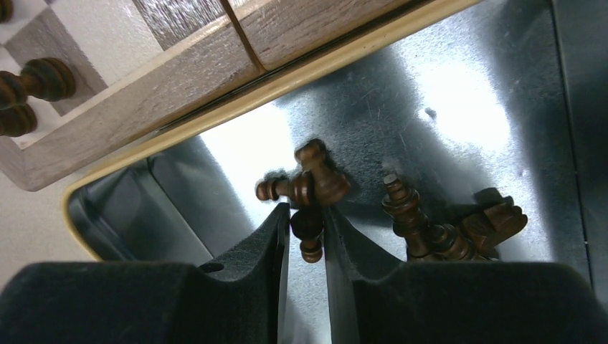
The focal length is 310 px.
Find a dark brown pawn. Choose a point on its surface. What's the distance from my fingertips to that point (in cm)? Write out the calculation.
Where the fingertips would meet: at (306, 208), depth ≈ 15.0 cm
Dark brown pawn: at (45, 82), depth ≈ 11.1 cm
Forward = object depth − fingertip depth = 11.1 − 15.0 = -3.9 cm
Right of the fingertips ≈ -9.4 cm
Down from the fingertips ≈ -4.9 cm
Total distance = √(forward² + right² + down²) = √((-3.9)² + (-9.4)² + (-4.9)²) = 11.3 cm
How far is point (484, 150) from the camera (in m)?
0.128
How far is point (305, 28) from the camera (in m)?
0.097
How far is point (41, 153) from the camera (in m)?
0.140
